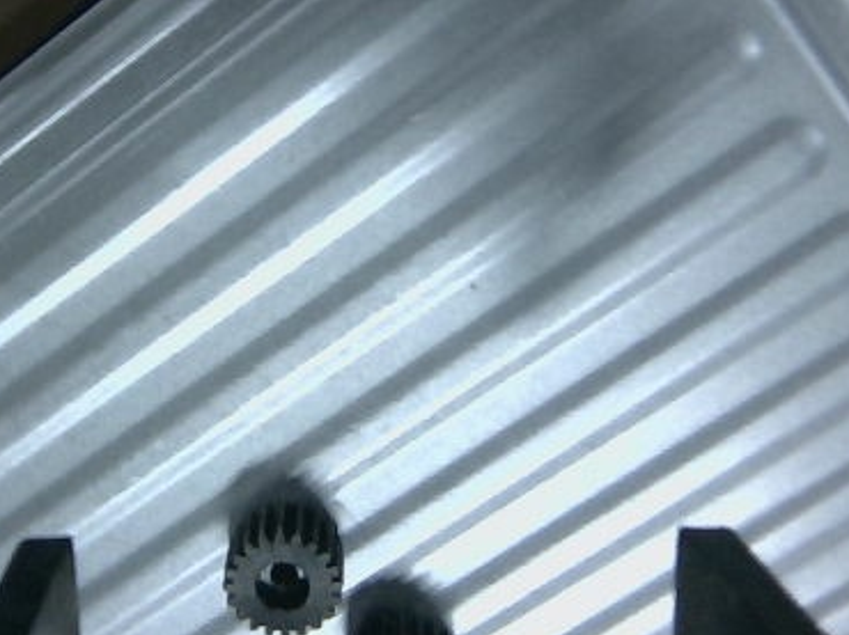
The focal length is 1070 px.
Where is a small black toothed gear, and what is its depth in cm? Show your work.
Location: (283, 560)
Endpoints: (284, 498), (284, 633)
Span in pixels = 633 - 498 = 135 px
Actual span: about 2.6 cm
Depth = focal length * actual span / span in pixels = 1070 * 2.6 / 135 = 20.6 cm
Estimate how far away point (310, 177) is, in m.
0.193
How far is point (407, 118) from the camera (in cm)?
19.0
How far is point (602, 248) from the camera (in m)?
0.194
